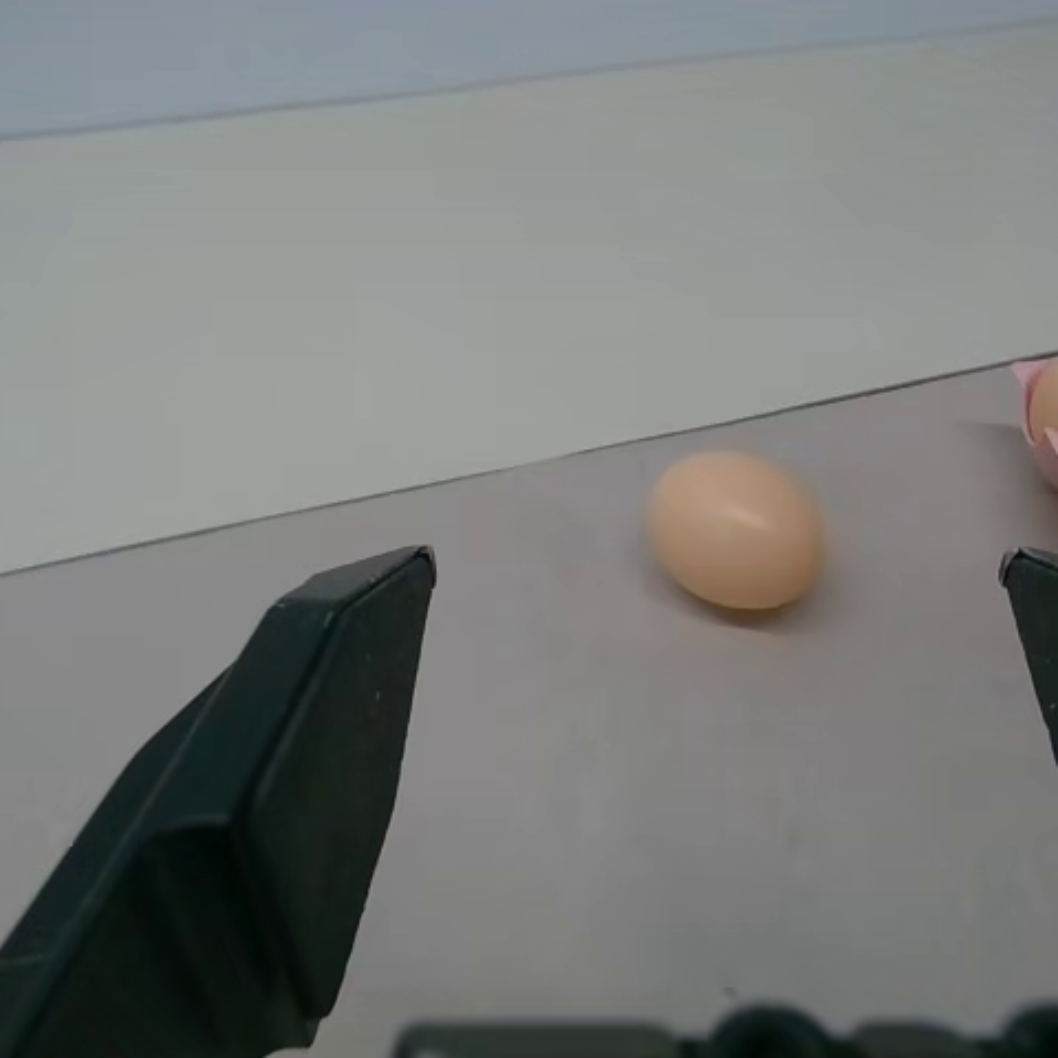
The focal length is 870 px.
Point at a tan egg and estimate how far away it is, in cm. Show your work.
Pixel: (732, 523)
Endpoints: (649, 531), (823, 531)
Size in pixels = 823 − 649 = 174 px
Physical size ≈ 4.5 cm
Depth = focal length × physical size / size in pixels = 870 × 4.5 / 174 = 22.5 cm
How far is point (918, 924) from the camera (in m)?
0.170
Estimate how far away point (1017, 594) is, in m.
0.100
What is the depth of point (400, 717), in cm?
9.0
